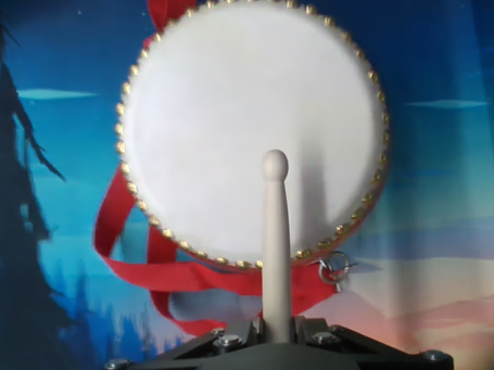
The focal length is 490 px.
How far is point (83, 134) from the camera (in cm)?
41.5
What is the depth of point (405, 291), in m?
0.400
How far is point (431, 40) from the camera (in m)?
0.403
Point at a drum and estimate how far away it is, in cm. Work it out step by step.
Position in the image: (252, 83)
Opposite edges: (118, 135), (388, 135)
Span in pixels = 388 - 118 = 270 px
Physical span ≈ 16.3 cm
Distance from the camera = focal length · physical span / span in pixels = 490 · 16.3 / 270 = 29.6 cm
